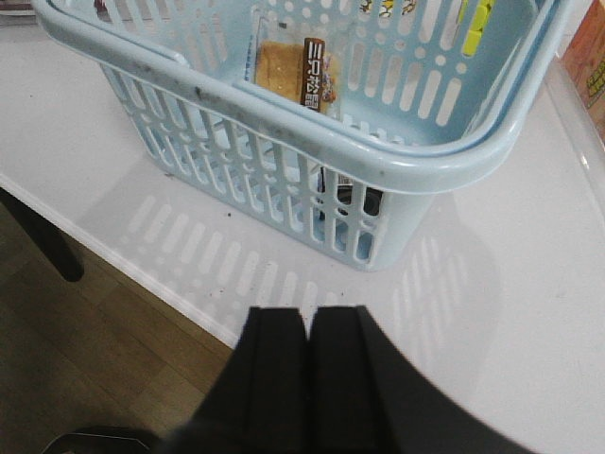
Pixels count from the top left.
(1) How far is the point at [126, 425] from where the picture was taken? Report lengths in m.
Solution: The depth is 1.075m.
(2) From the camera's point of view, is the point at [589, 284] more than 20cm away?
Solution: Yes
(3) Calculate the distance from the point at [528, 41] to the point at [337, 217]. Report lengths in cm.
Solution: My estimate is 15.6cm.
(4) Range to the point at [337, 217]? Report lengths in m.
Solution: About 0.323m from the camera.
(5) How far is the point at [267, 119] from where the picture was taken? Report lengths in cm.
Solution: Maybe 23.9cm.
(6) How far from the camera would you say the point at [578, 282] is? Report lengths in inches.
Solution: I'd estimate 15.4in.
